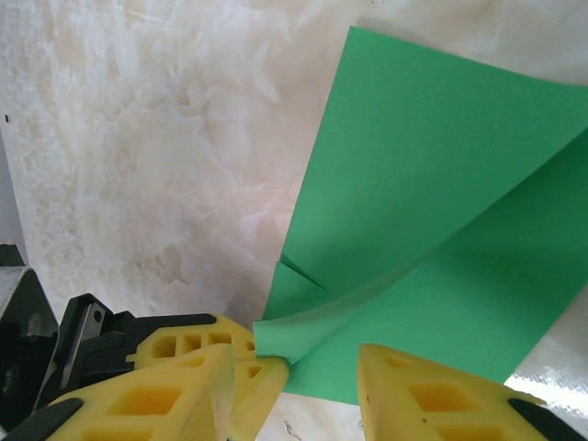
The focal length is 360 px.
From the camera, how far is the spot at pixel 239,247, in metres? 0.187 metres
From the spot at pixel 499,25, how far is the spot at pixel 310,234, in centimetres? 9.4 centimetres
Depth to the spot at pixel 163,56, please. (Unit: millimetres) 206 millimetres
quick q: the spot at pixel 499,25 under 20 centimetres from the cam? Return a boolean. true
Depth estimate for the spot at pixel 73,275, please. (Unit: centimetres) 40.9 centimetres
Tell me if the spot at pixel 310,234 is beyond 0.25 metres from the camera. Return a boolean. false
